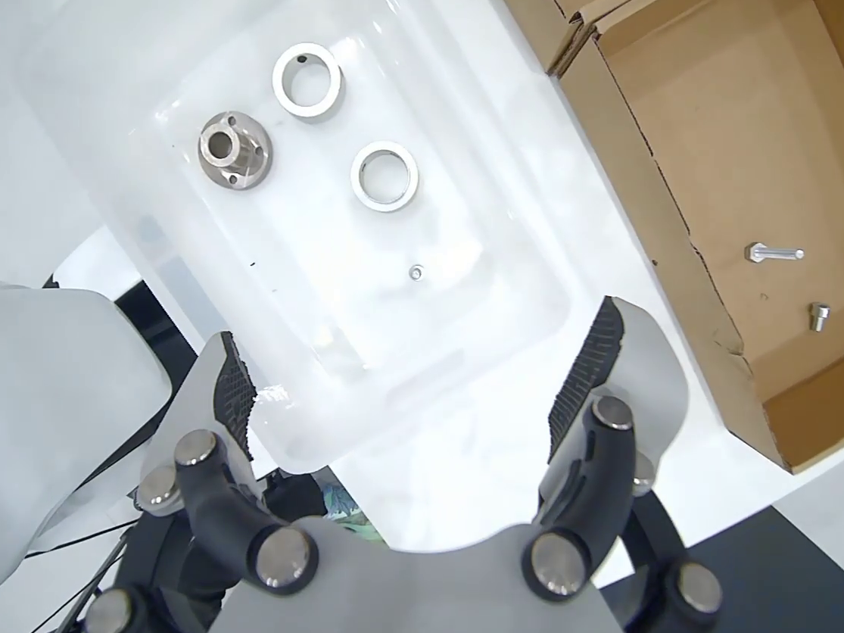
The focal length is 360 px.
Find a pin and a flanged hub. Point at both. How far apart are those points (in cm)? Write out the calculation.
Pin: at (776, 253), depth ≈ 25.4 cm
Flanged hub: at (235, 151), depth ≈ 25.3 cm
Gap across the image ≈ 40.7 cm
Depth gap = 25.4 - 25.3 = 0.1 cm
Distance = √(gap across the image² + depth gap²) = √(40.7² + 0.1²) = 40.7 cm
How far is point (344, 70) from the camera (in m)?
0.260
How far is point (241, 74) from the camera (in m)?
0.265
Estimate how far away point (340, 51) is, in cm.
25.7
